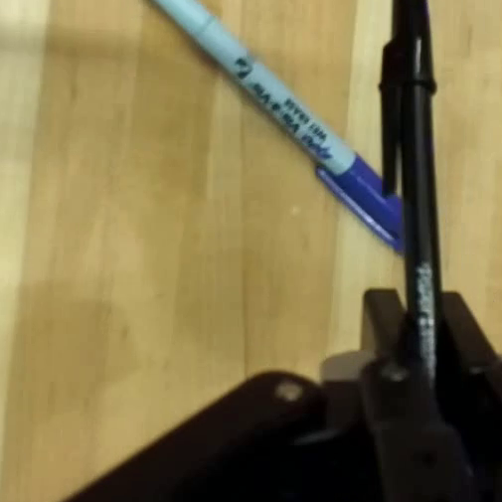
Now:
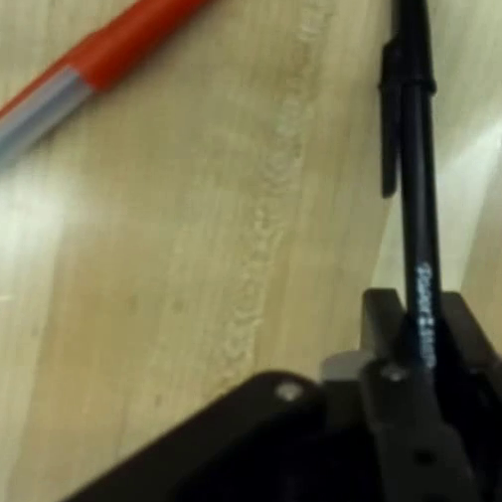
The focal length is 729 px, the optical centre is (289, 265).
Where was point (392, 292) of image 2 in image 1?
on the gripper
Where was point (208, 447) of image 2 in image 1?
on the gripper
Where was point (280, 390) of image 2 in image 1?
on the gripper
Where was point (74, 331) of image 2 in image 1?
out of view
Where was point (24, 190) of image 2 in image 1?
out of view
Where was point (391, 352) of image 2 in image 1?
on the gripper
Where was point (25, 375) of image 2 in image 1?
out of view
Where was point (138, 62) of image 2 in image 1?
out of view
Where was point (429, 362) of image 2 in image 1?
on the gripper
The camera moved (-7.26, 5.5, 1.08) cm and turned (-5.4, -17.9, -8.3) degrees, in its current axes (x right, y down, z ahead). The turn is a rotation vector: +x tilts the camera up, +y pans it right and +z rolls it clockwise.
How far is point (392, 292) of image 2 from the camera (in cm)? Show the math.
In image 1: it moves with the camera, so can't triangulate
Depth by eye ≈ 16.3 cm
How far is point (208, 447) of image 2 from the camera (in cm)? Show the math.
In image 1: it moves with the camera, so can't triangulate
Depth by eye ≈ 10.4 cm
